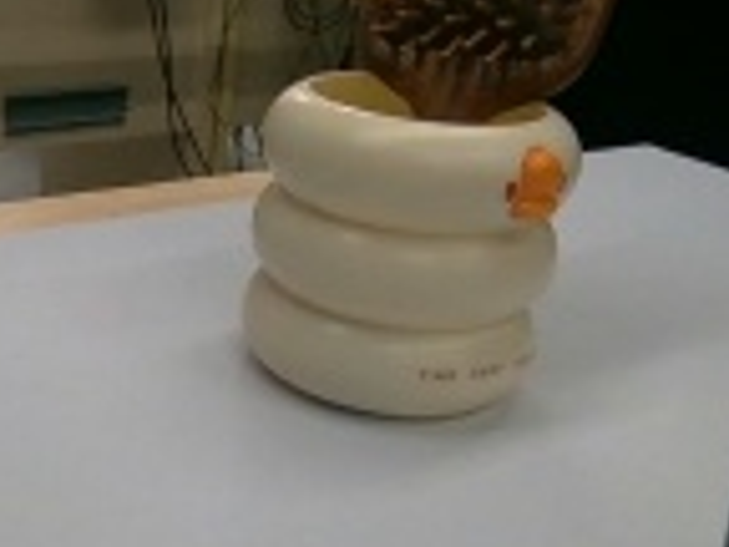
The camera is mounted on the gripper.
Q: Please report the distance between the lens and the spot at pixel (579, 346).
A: ~46.7 centimetres.
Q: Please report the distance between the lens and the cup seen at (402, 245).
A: ~35.9 centimetres.
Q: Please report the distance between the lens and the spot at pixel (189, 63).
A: ~176.7 centimetres.
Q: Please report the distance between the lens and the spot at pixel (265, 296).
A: ~38.6 centimetres.
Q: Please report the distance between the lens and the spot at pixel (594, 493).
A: ~36.2 centimetres.
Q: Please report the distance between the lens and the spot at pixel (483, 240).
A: ~36.3 centimetres.
